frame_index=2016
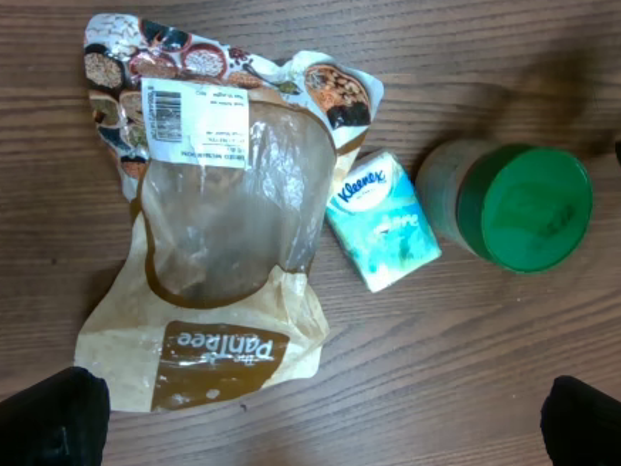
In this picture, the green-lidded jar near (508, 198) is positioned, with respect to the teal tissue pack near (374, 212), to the right.
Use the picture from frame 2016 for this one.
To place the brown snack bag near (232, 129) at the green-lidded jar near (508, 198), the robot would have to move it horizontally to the right in the image.
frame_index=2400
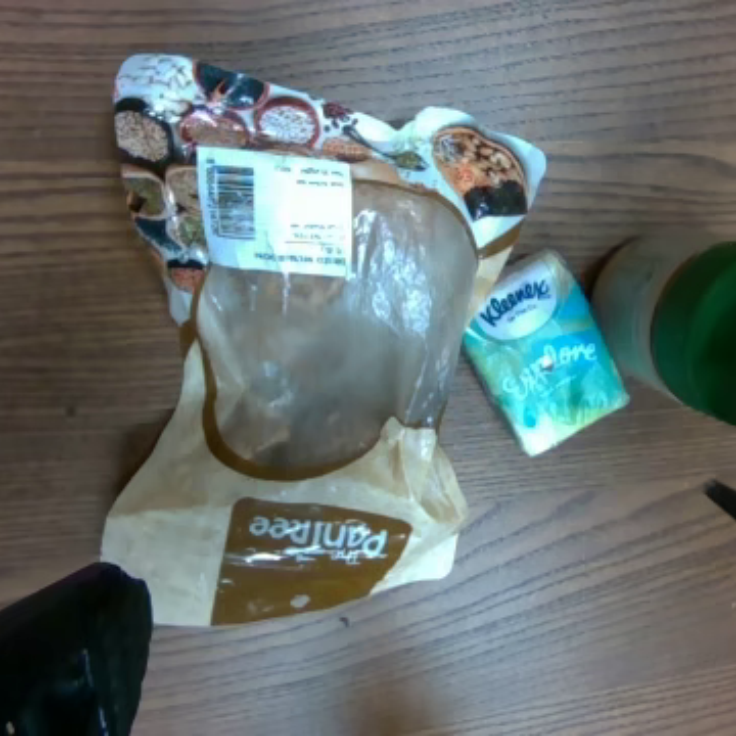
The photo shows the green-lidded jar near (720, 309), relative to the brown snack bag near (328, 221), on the right.
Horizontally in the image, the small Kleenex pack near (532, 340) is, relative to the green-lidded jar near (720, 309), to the left.
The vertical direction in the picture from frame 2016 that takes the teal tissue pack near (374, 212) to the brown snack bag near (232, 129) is up.
